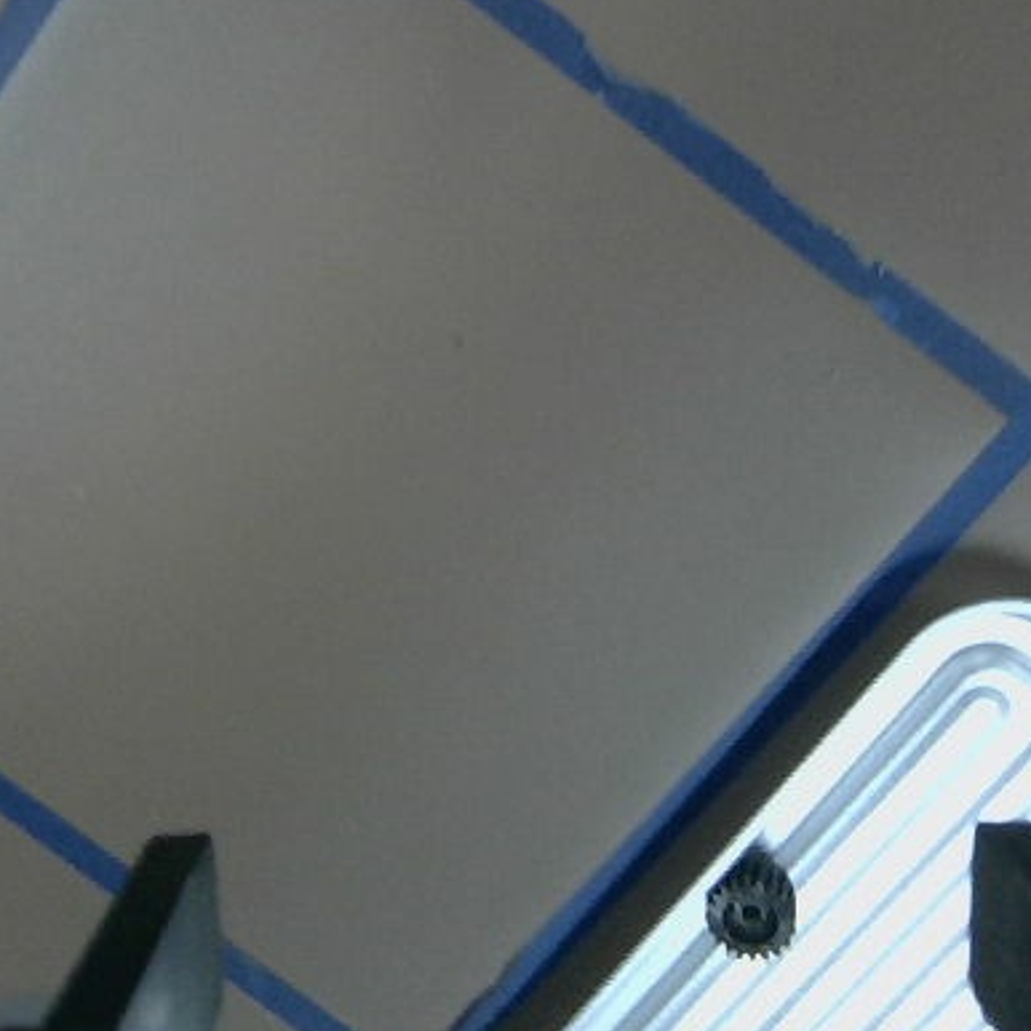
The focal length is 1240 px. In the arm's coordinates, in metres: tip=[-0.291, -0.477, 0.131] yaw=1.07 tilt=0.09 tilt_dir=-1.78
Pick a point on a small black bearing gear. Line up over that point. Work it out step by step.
Small black bearing gear: pixel (751, 904)
Going straight down, the gripper lands at: (596, 571)
Gap right in the picture ≈ 0.036 m
Gap up in the picture ≈ -0.078 m
Picture right, in the arm's axes = (cos(yaw), sin(yaw)) = (cos(1.07), sin(1.07)) = (0.480, 0.877)
Picture up, in the arm's axes = (-sin(yaw), cos(yaw)) = (-0.877, 0.480)
Move = gap right * picture right + gap up * picture up = 0.036 * (0.480, 0.877) + (-0.078) * (-0.877, 0.480) = (0.086, -0.006) m
Goal = tip + move = (-0.291, -0.477) + (0.086, -0.006) = (-0.205, -0.483) m
Length of the move = sqrt(0.086^2 + (-0.006)^2) = 0.086 m
Lined up to begin with (within 0.02 m)? 0.086 >= 0.02, so no
